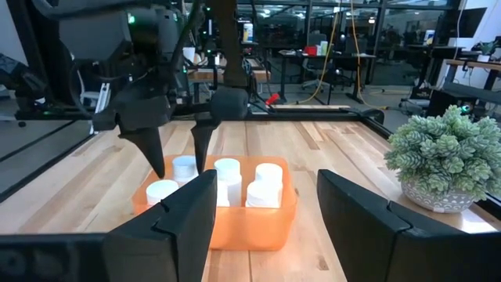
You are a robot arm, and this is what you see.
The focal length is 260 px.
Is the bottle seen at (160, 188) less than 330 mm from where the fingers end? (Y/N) Y
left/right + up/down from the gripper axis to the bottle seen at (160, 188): Left by 111 mm, then down by 98 mm
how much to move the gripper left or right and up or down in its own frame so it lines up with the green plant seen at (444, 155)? Right by 242 mm, then down by 77 mm
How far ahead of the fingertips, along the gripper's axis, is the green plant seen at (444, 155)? Around 203 mm
